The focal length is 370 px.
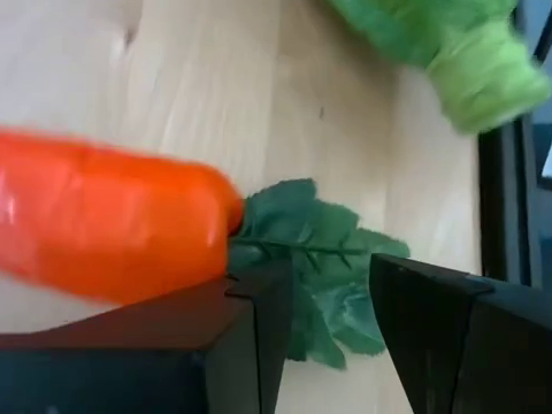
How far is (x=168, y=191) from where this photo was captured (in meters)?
0.084

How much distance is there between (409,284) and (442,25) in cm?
7.8

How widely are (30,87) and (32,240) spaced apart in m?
0.057

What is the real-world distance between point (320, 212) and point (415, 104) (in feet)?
0.254

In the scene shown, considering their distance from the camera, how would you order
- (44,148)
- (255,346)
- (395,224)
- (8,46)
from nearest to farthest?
(255,346) < (44,148) < (8,46) < (395,224)

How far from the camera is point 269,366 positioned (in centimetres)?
7.4

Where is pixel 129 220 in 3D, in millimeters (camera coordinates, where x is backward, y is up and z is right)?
(-81, -3, -31)

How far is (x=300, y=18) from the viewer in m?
0.146

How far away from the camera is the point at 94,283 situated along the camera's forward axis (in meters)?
0.083

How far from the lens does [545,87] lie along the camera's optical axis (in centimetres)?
10.4

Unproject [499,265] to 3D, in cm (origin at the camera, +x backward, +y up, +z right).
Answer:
(-15.0, -2.4, 9.3)

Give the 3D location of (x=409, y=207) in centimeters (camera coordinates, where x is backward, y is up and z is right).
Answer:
(-14.7, 0.0, 5.4)

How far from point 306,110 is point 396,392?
4.27 inches

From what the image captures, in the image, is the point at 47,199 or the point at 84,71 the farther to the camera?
the point at 84,71

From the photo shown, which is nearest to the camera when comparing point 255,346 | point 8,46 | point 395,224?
point 255,346

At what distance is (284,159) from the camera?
0.134 m

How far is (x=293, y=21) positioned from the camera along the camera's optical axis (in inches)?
5.70

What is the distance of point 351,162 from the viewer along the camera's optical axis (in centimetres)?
14.2

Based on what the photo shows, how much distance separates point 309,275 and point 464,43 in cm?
8.2

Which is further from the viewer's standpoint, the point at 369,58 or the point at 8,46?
the point at 369,58

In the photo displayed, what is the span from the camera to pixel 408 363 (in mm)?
81

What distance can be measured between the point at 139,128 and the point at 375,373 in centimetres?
11.6

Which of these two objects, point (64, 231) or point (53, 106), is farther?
point (53, 106)
